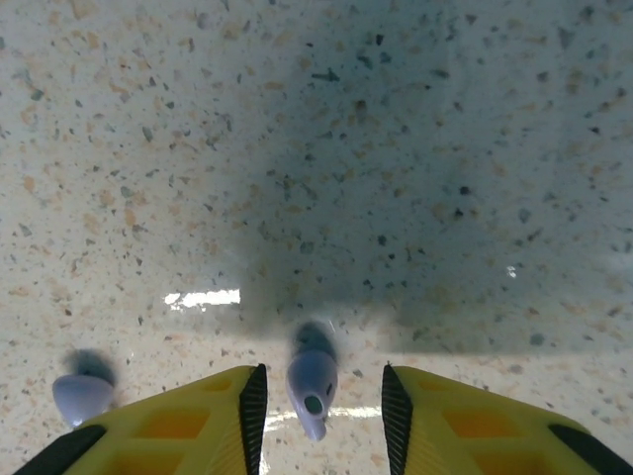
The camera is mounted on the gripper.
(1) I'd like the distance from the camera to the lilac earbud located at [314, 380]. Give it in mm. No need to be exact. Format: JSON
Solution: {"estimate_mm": 97}
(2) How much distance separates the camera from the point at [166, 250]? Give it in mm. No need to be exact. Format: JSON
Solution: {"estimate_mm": 98}
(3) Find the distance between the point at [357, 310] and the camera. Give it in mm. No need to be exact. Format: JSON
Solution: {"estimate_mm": 99}
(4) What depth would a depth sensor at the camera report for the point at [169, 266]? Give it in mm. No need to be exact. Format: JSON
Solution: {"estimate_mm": 100}
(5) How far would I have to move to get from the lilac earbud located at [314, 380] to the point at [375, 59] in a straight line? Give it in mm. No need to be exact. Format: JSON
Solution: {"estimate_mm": 75}
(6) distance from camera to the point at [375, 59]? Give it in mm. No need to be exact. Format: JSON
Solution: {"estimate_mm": 76}
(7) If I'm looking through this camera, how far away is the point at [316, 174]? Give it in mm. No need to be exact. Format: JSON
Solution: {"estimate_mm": 86}
